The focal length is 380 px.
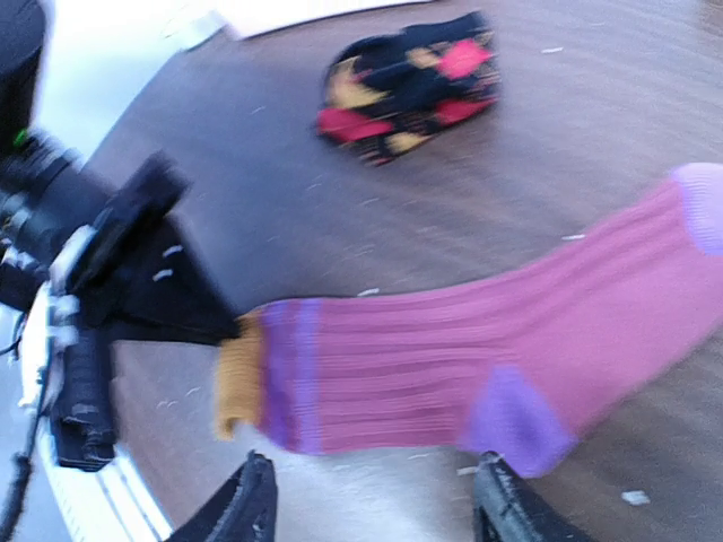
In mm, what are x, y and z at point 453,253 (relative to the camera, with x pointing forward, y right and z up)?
(191, 44, 8)

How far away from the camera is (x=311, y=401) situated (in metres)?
0.18

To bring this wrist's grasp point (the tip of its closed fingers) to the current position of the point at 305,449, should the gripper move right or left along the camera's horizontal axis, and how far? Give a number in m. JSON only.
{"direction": "left", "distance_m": 0.032}

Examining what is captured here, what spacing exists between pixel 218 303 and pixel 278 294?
37 millimetres

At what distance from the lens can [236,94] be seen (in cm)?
34.9

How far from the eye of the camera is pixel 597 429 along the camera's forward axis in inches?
5.17

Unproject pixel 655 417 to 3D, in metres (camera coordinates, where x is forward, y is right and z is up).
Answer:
(0.122, 0.122, -0.063)

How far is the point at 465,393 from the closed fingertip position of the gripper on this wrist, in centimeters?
7.9

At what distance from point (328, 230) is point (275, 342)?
0.240 feet

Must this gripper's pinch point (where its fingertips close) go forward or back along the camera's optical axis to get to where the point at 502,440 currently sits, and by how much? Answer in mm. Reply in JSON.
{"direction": "forward", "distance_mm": 52}

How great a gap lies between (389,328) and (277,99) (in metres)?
0.24

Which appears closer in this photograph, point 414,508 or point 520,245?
point 414,508

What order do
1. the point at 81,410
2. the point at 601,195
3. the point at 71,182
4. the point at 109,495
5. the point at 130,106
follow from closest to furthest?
the point at 81,410
the point at 71,182
the point at 601,195
the point at 109,495
the point at 130,106

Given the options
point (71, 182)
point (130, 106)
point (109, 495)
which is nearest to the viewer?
point (71, 182)

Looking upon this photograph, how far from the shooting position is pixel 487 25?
25.3cm

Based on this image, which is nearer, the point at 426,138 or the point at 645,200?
the point at 645,200

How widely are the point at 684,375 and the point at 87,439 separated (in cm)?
23.1

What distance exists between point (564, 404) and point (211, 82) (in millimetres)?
460

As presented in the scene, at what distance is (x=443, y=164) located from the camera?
21.5 centimetres

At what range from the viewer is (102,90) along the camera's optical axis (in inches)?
18.94

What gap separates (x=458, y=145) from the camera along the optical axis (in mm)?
216

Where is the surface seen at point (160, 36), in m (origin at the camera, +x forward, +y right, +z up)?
(0.506, -0.352, 0.396)

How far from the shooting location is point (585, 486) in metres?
0.12

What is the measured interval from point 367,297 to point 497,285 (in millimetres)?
67

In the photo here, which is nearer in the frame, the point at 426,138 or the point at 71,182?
the point at 71,182

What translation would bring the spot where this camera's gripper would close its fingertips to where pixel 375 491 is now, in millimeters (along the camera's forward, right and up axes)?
(65, 2, -49)

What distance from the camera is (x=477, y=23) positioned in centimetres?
24.8
